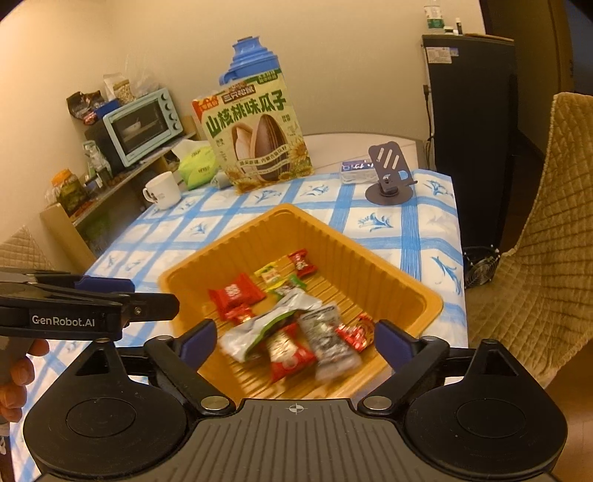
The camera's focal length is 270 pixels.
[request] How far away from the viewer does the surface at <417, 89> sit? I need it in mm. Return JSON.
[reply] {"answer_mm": 903}
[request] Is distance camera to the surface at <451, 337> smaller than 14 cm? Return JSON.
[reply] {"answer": false}
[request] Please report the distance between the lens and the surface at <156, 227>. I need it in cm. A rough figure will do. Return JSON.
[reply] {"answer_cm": 64}
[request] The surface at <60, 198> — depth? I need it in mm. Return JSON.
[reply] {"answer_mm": 913}
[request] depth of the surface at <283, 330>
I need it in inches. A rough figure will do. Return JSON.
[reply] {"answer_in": 11}
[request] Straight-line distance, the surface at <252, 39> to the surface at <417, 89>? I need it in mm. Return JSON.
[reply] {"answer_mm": 734}
